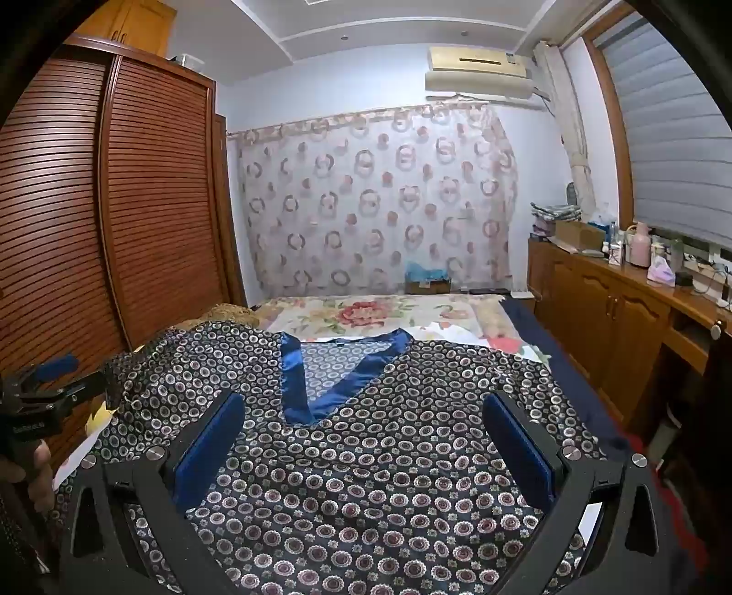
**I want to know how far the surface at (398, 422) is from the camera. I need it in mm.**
roughly 302 millimetres

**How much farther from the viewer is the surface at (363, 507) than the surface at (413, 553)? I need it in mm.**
roughly 47 millimetres

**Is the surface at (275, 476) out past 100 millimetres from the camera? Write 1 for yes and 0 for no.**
1

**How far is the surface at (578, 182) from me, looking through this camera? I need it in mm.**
roughly 1378 millimetres

